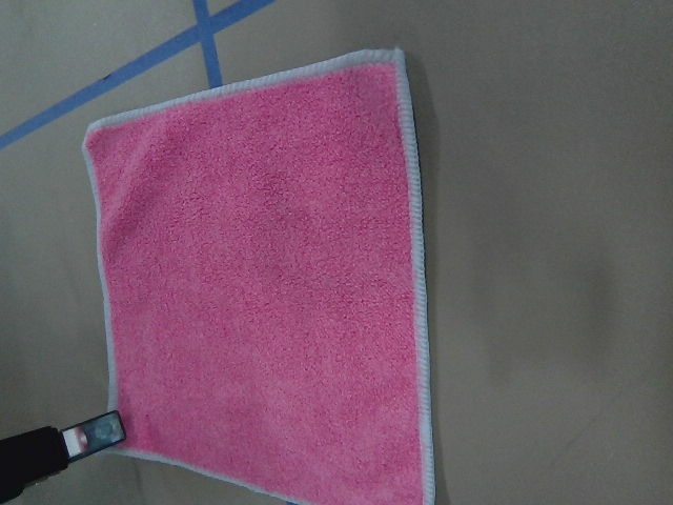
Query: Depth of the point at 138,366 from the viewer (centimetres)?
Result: 34.3 cm.
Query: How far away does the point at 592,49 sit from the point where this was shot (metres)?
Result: Its depth is about 0.187 m.
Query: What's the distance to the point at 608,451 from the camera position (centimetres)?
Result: The point at 608,451 sits about 20.0 cm away.
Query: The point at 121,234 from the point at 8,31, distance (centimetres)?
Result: It comes to 20.1 cm.
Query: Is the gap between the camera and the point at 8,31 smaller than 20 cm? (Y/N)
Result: N
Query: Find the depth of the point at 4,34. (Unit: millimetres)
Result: Roughly 384 mm.
